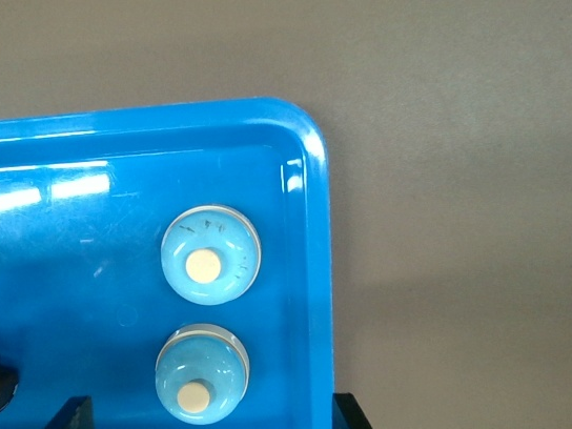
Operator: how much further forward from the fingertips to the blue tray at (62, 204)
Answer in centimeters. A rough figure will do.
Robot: 12
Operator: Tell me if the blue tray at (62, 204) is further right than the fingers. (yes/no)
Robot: No
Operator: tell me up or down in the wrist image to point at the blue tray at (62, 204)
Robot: up
